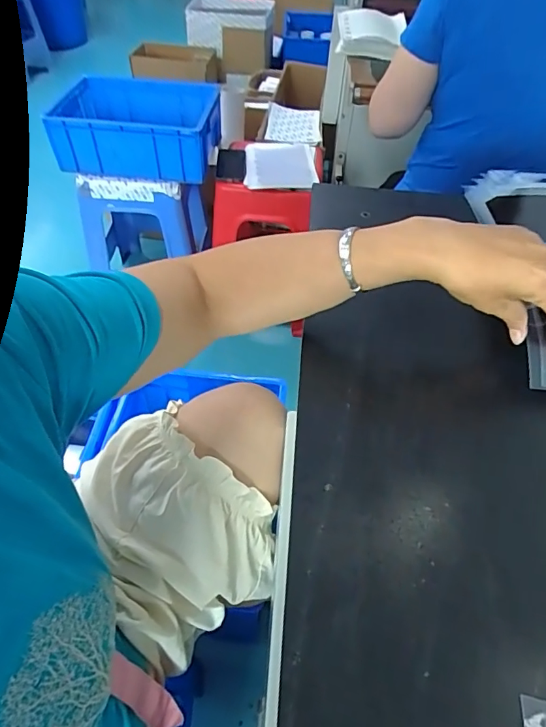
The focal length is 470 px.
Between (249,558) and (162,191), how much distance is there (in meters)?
1.004

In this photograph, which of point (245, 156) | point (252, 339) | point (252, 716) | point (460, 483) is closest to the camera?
point (460, 483)

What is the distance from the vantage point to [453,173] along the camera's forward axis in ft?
2.719

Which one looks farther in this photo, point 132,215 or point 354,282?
point 132,215

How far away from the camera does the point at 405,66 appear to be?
80.2 centimetres

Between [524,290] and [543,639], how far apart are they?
0.241 metres

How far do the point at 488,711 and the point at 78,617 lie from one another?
0.858 ft

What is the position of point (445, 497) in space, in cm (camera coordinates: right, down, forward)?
(12.9, 10.0, 35.1)

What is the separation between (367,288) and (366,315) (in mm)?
57

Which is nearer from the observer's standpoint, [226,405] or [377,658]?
[377,658]

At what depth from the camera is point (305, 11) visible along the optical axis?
2327 millimetres

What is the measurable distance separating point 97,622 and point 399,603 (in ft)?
0.690

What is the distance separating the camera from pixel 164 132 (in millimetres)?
1112

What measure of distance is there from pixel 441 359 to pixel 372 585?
8.99 inches

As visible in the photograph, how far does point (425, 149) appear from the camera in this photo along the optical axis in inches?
34.44

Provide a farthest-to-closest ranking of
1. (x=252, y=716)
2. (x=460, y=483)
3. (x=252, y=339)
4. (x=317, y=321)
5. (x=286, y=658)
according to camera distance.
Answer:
(x=252, y=339) > (x=252, y=716) > (x=317, y=321) > (x=460, y=483) > (x=286, y=658)

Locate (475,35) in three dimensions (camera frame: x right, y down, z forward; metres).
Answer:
(0.314, -0.510, 0.731)

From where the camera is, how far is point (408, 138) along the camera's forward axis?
1.172 metres

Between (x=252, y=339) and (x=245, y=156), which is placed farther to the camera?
(x=252, y=339)

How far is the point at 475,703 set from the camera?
268 mm

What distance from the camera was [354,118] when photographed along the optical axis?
1261 mm

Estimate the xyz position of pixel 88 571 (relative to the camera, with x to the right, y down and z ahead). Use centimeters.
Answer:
(-13.3, 15.0, 33.9)

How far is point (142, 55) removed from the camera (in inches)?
86.96
